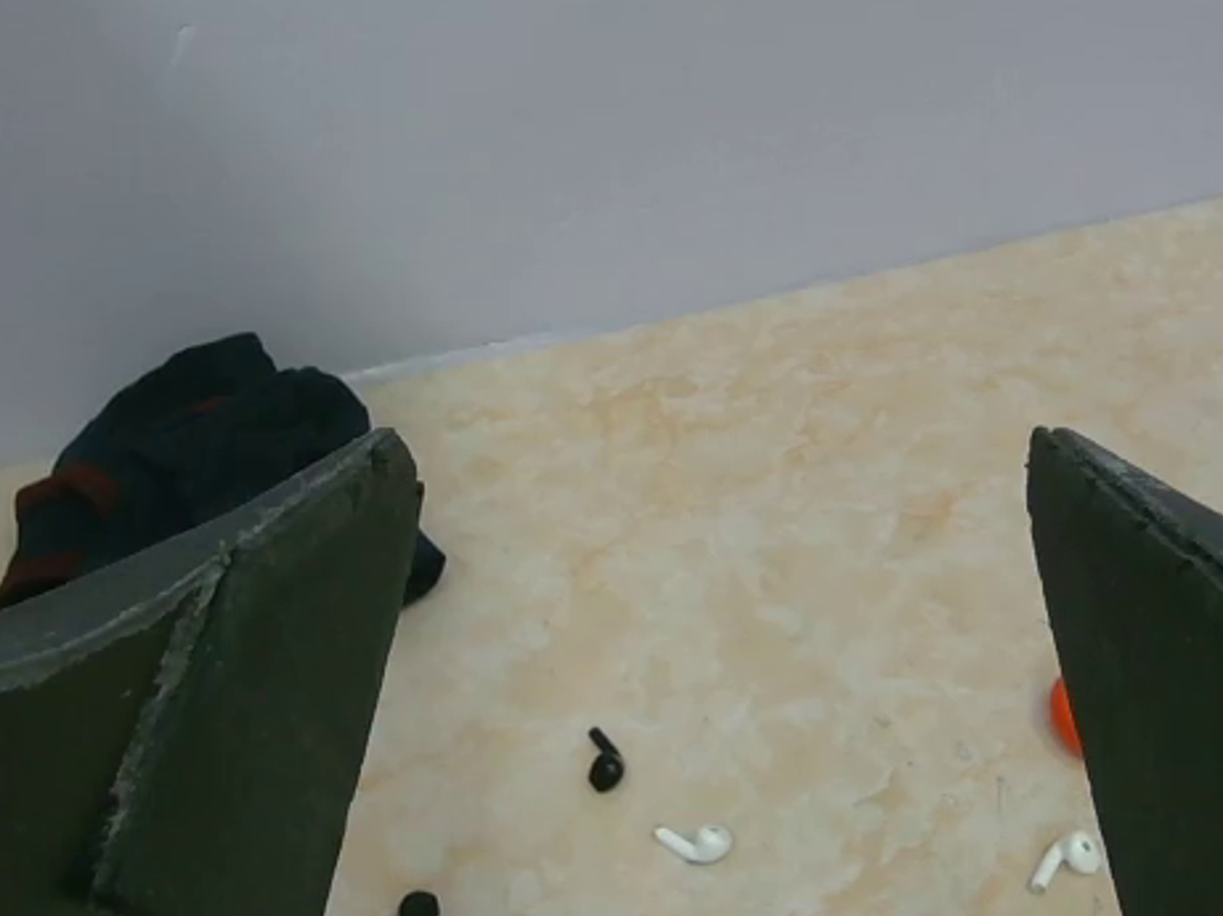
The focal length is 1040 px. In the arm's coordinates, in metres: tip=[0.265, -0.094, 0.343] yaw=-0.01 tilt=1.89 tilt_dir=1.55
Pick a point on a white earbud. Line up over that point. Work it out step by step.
White earbud: at (1078, 850)
Going straight down, the gripper lands: below the image
Gap right in the image ≈ 0.131 m
Gap up in the image ≈ 0.131 m
Image right, in the arm's axes = (cos(yaw), sin(yaw)) = (cos(-0.01), sin(-0.01)) = (1.000, -0.010)
Image up, in the arm's axes = (-sin(yaw), cos(yaw)) = (0.010, 1.000)
Move = gap right * image right + gap up * image up = 0.131 * (1.000, -0.010) + 0.131 * (0.010, 1.000) = (0.132, 0.130) m
Target = tip + move = (0.265, -0.094) + (0.132, 0.130) = (0.397, 0.036) m
Distance to move = sqrt(0.132^2 + 0.130^2) = 0.185 m
Already lined up (within 0.02 m)? 0.185 >= 0.02, so no
